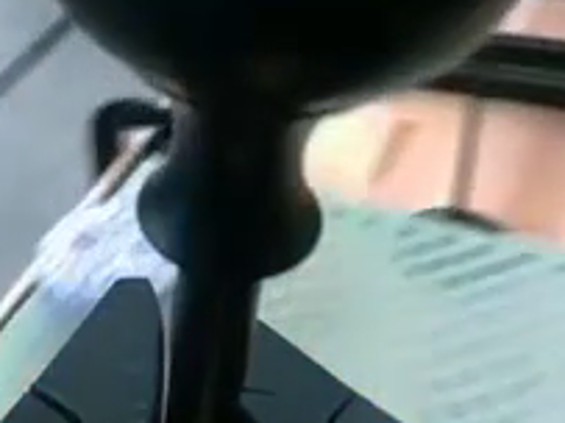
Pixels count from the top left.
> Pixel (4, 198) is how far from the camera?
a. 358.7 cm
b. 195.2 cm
b
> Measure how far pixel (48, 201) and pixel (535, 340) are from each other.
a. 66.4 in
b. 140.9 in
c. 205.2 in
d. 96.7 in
a
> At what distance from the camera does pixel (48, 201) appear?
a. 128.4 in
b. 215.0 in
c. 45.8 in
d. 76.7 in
d
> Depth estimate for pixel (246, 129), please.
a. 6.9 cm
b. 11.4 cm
a
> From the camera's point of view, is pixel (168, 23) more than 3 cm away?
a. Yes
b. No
a
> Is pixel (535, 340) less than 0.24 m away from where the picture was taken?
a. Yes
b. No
b
